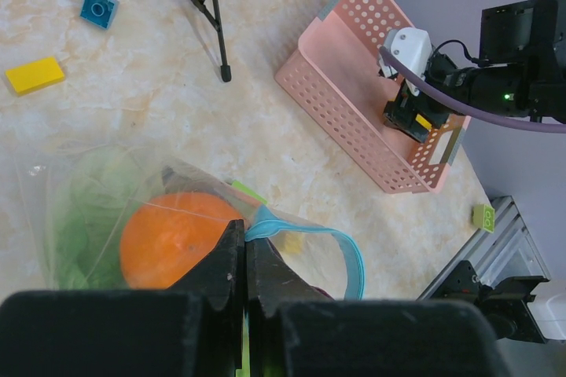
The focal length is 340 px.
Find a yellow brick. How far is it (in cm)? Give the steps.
Pixel: (38, 74)
Edges: (11, 83), (59, 67)
Apparent size = √((59 − 11)² + (83 − 67)²) = 51 px
Actual size ≈ 5.0 cm
Distance = focal length × actual size ÷ apparent size = 340 × 5.0 ÷ 51 = 33.3 cm
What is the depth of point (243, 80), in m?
0.475
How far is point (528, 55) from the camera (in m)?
0.340
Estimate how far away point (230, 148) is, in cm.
45.1
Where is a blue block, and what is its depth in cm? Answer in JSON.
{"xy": [98, 17], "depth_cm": 38.9}
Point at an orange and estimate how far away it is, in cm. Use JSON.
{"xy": [175, 227], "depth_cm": 21.3}
